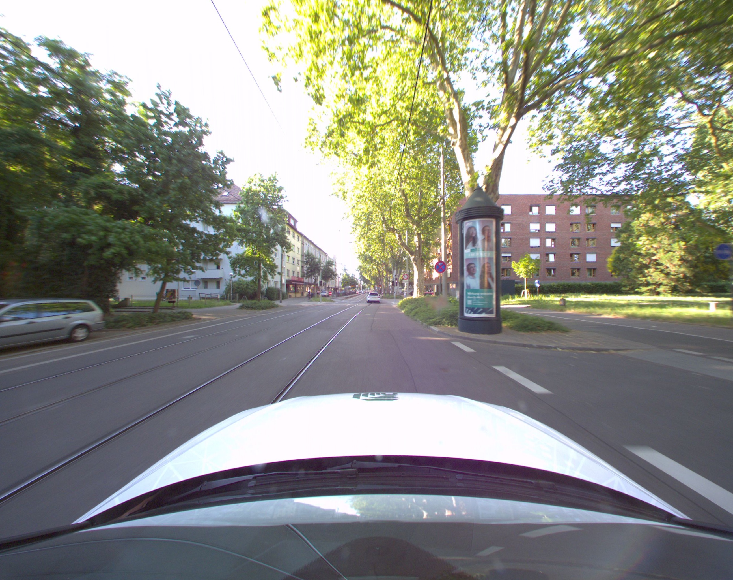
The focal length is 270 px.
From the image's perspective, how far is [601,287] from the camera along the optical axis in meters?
46.6

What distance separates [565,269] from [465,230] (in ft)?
187

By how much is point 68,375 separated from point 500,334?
1076 cm

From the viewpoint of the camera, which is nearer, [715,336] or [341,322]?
[715,336]

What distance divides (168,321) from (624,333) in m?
19.7

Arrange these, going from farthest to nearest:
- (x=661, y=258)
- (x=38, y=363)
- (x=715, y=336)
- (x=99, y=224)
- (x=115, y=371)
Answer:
(x=661, y=258), (x=99, y=224), (x=715, y=336), (x=38, y=363), (x=115, y=371)

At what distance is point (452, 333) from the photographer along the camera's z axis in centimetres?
976

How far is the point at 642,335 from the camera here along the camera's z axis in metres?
8.54

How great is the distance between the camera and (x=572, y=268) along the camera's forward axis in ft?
180

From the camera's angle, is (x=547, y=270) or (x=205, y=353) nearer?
(x=205, y=353)

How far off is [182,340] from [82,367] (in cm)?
313

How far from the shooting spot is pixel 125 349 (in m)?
7.47

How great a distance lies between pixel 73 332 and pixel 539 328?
52.3ft

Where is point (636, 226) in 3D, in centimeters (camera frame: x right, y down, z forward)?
(3346, -769, 3468)

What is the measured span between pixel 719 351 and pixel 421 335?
7.24 meters

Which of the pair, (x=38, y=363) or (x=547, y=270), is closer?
(x=38, y=363)

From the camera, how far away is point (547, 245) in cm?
5488

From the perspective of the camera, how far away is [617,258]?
39110mm

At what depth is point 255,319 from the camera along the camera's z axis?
1561cm

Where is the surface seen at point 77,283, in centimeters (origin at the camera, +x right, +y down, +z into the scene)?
(-1700, -26, 1587)

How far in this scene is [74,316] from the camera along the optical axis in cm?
926

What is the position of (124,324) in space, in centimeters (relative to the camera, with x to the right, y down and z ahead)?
(-1103, 160, 1224)

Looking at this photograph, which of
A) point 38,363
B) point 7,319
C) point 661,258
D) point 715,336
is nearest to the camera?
point 38,363
